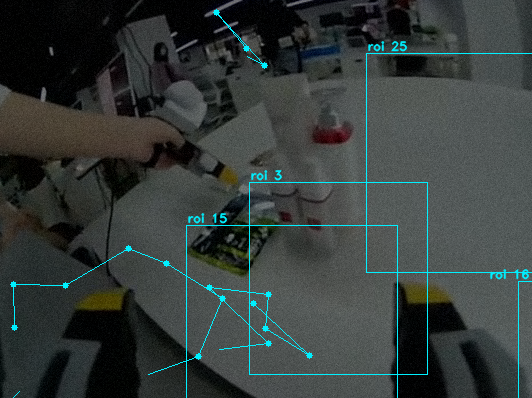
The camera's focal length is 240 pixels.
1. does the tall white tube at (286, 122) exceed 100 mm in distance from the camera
yes
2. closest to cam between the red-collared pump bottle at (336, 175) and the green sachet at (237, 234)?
the red-collared pump bottle
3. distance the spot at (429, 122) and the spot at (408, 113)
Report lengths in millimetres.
76 mm
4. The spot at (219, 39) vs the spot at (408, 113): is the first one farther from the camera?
yes
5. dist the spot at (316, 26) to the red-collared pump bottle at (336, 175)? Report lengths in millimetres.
5521 mm
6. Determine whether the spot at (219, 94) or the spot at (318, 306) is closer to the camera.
the spot at (318, 306)
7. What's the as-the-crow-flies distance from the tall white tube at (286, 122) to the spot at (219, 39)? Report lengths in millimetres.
5281 mm
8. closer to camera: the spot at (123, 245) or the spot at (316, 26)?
the spot at (123, 245)
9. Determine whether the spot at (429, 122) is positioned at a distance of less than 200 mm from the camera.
no
